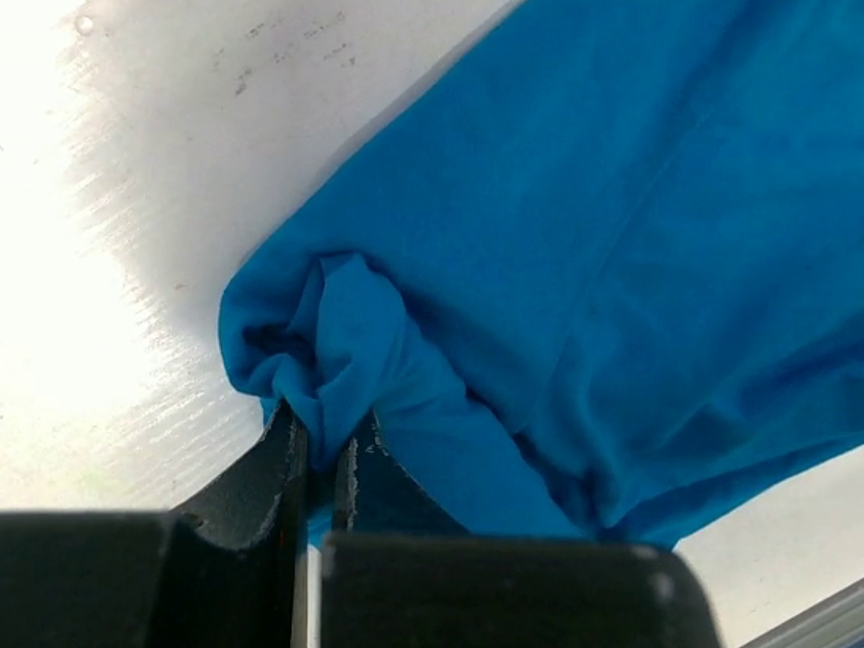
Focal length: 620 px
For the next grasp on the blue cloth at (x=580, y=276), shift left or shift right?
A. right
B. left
A
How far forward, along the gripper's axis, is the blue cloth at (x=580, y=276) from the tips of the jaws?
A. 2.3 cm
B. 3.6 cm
B
